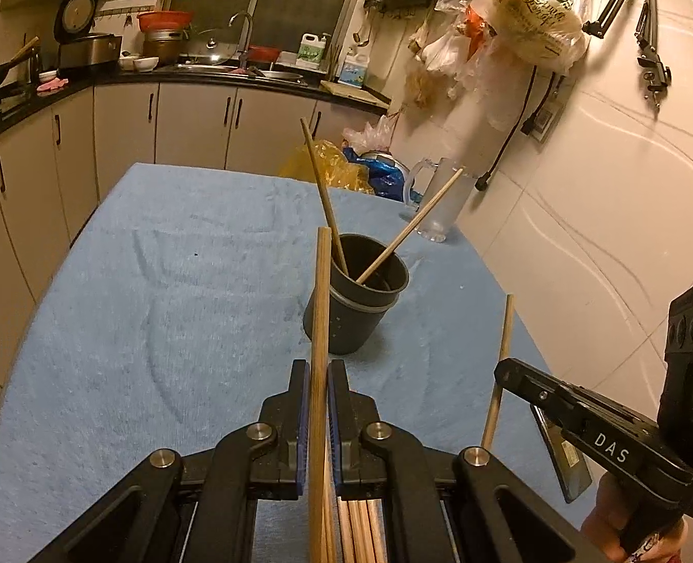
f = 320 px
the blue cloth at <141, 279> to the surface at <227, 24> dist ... 72.7 inches
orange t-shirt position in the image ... not in view
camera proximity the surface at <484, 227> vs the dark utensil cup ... the dark utensil cup
